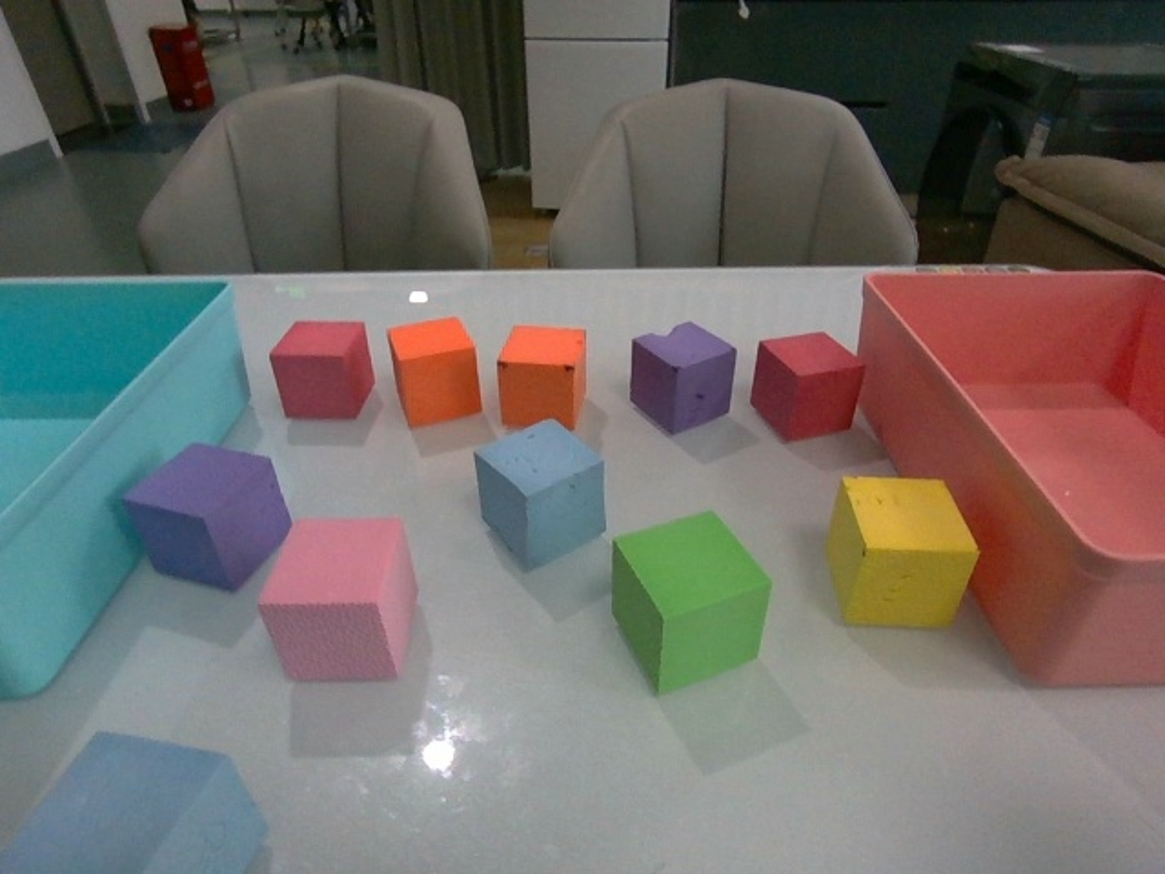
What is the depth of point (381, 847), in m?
0.314
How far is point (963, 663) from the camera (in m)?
0.400
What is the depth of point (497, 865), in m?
0.309
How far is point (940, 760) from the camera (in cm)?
40.9
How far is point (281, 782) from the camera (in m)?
0.342
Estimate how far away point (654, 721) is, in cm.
36.9
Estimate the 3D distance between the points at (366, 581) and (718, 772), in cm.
19.7
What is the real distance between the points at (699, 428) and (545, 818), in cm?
32.5
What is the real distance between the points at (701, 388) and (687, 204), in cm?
50.9
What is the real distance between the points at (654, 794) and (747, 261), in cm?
79.6
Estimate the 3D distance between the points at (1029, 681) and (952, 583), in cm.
6.2
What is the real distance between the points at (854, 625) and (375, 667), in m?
0.268
